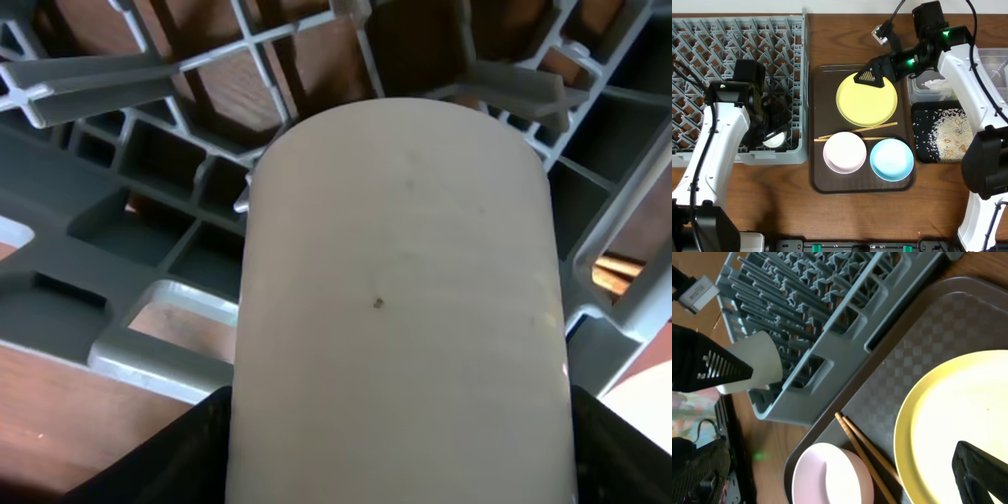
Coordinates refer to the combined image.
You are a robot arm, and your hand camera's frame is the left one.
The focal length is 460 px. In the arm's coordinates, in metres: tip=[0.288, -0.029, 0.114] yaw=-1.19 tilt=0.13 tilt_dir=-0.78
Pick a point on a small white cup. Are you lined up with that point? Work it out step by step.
Small white cup: at (402, 308)
Spot straight below the gripper: (357, 221)
Error right in the picture ≈ 0.000 m
Error up in the picture ≈ 0.035 m (as if seen from straight overhead; perspective puts the point's pixel below the landing spot)
Picture right, in the arm's axes = (cos(yaw), sin(yaw)) = (cos(-1.19), sin(-1.19)) = (0.372, -0.928)
Picture up, in the arm's axes = (-sin(yaw), cos(yaw)) = (0.928, 0.372)
Move = error right × picture right + error up × picture up = 0.000 × (0.372, -0.928) + 0.035 × (0.928, 0.372) = (0.032, 0.013) m
New position = tip + move = (0.288, -0.029) + (0.032, 0.013) = (0.320, -0.016) m
Distance to move = √(0.032² + 0.013²) = 0.035 m
Lined up (within 0.02 m)? 0.035 ≥ 0.02, so no
